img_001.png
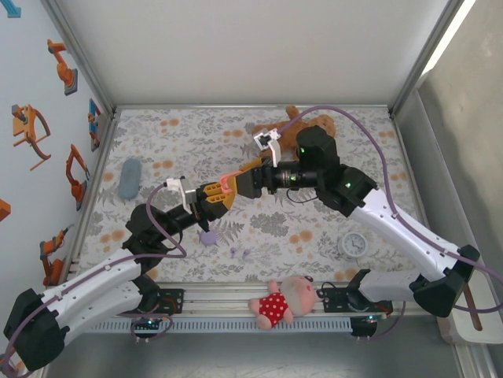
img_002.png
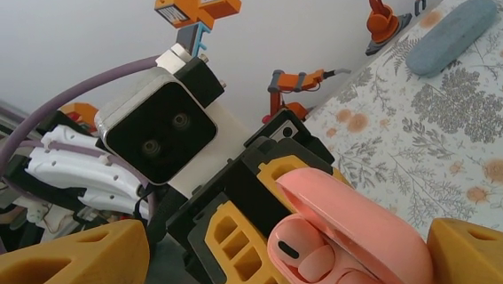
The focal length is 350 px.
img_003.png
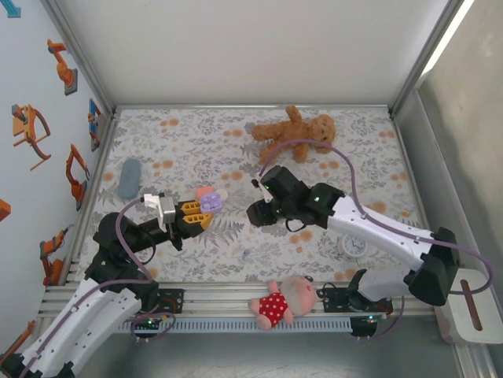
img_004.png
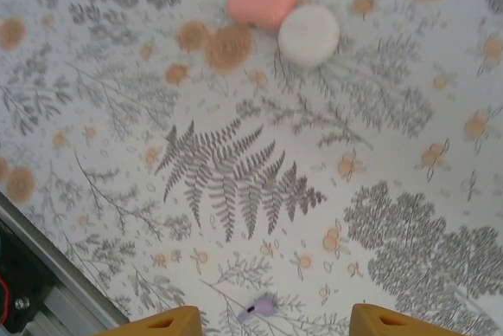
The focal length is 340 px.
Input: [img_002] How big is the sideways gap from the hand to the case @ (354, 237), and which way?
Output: Right 0.018 m
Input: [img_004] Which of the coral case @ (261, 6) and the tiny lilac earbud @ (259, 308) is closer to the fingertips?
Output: The tiny lilac earbud
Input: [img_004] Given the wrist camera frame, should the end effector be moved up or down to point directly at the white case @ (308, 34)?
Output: Up
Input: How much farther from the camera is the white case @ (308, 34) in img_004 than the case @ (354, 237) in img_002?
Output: 0.177 m
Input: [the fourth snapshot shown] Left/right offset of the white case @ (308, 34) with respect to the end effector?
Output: Right 0.027 m
